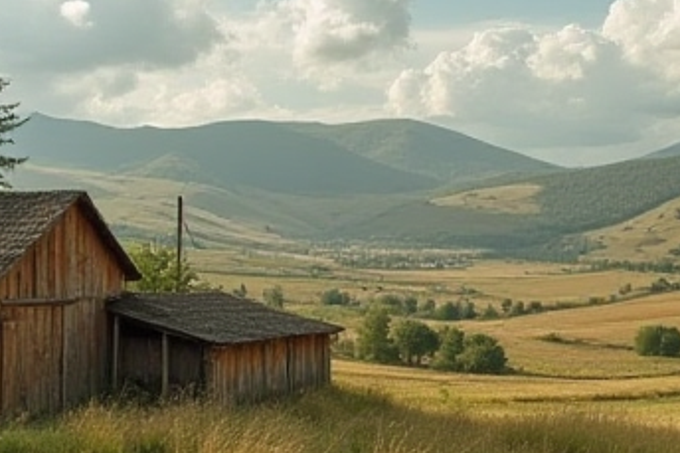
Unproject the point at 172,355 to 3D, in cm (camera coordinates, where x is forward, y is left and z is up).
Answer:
(2399, 426, -329)

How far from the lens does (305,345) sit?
92.1 feet

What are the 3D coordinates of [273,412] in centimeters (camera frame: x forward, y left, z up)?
(2103, 149, -418)

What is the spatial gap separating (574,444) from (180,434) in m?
6.19

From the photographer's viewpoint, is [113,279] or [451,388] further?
[451,388]

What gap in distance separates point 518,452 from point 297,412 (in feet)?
32.7

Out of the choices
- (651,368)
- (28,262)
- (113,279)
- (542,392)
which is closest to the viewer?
(28,262)

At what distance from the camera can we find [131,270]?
25.7 metres

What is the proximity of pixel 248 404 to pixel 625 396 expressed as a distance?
3329 centimetres

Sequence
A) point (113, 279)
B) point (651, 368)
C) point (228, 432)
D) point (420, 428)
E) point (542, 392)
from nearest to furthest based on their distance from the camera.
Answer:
point (228, 432) < point (420, 428) < point (113, 279) < point (542, 392) < point (651, 368)

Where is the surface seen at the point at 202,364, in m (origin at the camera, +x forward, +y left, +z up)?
(23.56, 3.45, -3.48)

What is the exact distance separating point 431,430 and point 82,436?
21.0 feet

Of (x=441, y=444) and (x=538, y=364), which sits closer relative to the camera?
(x=441, y=444)

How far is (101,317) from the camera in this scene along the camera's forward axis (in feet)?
79.2

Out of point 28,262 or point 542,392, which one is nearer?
point 28,262

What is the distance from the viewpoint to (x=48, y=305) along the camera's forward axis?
2183cm

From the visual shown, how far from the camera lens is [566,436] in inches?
601

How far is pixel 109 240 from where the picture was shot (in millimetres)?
24404

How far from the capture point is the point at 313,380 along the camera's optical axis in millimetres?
28550

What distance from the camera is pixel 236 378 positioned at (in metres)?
24.4

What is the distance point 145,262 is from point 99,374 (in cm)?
1728

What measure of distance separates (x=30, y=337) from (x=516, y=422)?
1099 cm

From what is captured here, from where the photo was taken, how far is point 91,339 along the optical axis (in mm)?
23614
